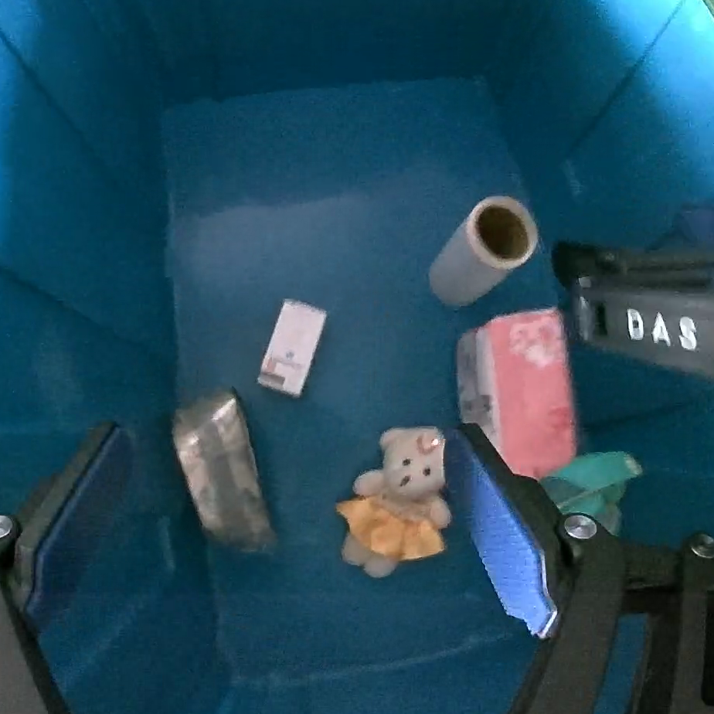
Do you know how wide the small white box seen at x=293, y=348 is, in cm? 3.2 cm
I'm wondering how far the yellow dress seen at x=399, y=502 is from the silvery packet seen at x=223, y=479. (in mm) 120 mm
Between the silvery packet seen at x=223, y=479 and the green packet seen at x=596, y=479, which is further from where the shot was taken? the silvery packet
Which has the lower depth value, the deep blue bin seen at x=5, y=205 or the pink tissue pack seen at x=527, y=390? the deep blue bin
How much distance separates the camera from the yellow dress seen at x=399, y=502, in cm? 29.7 cm
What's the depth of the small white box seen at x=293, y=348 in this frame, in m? 0.326 m
